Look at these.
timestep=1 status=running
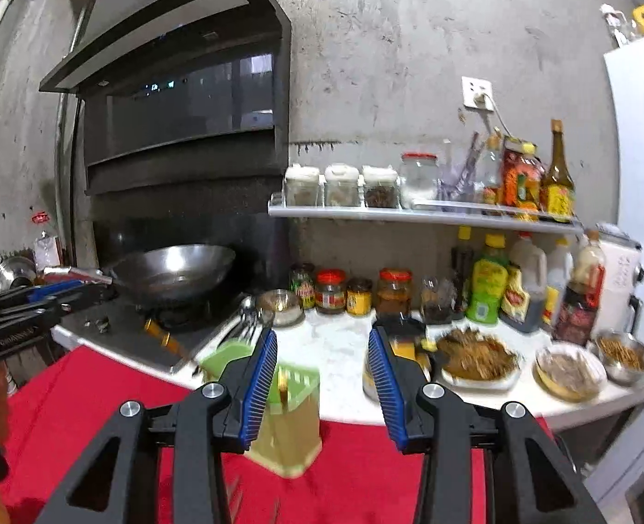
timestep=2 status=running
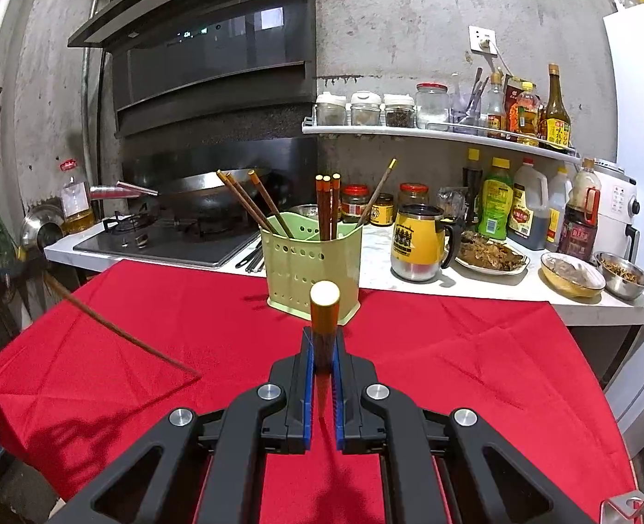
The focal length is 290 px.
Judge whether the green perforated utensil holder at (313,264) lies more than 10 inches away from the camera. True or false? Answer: True.
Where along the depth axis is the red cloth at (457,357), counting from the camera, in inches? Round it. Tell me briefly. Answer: Roughly 13 inches from the viewpoint.
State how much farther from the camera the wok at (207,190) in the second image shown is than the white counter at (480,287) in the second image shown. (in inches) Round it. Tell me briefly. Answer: About 5 inches further away.
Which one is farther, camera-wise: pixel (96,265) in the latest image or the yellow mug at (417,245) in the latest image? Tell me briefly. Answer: I think pixel (96,265) in the latest image.
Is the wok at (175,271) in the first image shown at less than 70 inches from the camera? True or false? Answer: True.
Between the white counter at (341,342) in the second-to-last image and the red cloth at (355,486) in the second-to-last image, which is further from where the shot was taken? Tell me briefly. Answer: The white counter is deeper.
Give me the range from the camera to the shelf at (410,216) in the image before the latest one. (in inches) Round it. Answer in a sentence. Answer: The camera is 23 inches from the shelf at (410,216) in the image before the latest one.
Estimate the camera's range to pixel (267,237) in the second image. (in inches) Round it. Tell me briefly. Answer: Roughly 16 inches from the viewpoint.
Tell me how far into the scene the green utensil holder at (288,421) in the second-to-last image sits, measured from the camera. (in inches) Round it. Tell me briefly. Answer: Roughly 11 inches from the viewpoint.
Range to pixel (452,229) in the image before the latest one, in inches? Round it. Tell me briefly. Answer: 28 inches or so.
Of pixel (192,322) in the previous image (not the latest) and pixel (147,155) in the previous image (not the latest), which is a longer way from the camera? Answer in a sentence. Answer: Pixel (147,155) in the previous image (not the latest) is more distant.
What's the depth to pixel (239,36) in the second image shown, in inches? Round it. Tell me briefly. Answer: About 26 inches.
